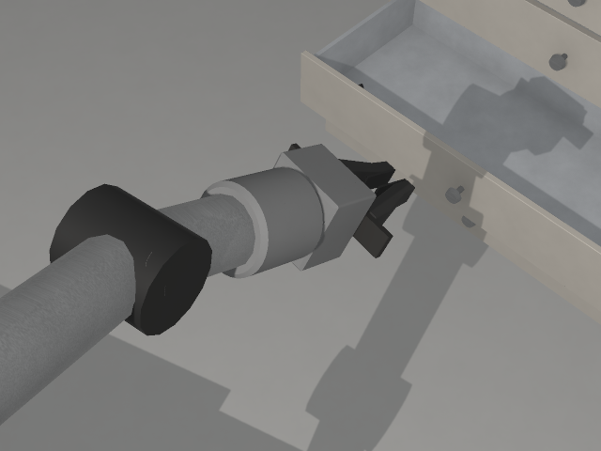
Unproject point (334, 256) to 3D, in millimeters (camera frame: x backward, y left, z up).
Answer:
(-606, -22, -19)

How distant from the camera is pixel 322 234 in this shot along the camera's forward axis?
1.866 ft

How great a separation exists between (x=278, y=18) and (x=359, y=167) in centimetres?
174.1

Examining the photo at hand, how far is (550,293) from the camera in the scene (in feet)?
6.026

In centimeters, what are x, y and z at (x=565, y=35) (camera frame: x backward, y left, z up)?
(-153.7, -42.7, 30.6)

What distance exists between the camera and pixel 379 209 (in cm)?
60.9

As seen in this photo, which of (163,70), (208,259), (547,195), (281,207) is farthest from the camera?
(163,70)

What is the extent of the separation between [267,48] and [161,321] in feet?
6.008

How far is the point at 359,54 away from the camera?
5.922ft

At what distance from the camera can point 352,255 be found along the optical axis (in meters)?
1.888

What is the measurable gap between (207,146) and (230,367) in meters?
0.546

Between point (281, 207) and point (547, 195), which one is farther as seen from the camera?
point (547, 195)

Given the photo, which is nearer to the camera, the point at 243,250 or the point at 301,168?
the point at 243,250

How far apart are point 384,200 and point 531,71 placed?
1.201 metres

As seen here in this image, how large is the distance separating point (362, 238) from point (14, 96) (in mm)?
1717

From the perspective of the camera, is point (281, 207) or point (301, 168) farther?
point (301, 168)

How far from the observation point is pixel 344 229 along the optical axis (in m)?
0.587

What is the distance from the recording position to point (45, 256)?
188.0 cm

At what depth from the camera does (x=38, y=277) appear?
16.75 inches

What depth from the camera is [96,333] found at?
42.9cm

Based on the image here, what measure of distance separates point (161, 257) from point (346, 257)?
1439 mm

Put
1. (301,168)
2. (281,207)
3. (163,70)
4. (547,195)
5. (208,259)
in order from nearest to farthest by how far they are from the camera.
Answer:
(208,259)
(281,207)
(301,168)
(547,195)
(163,70)

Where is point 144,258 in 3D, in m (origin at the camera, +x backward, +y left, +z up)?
(-0.456, 0.075, -0.016)
